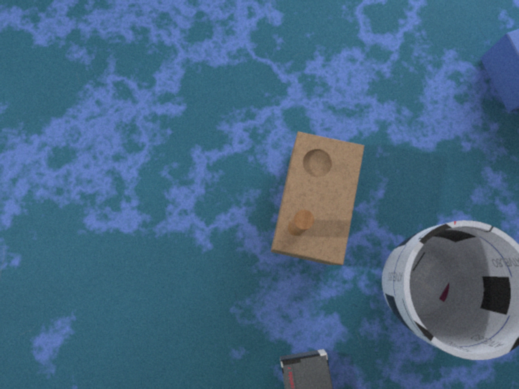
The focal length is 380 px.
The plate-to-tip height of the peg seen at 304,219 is 1.8 in.
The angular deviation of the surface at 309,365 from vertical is 90°.
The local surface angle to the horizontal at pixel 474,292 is 77°.
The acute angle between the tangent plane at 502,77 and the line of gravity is 0°.
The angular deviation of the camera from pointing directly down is 10°.
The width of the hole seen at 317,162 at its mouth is 0.7 in.
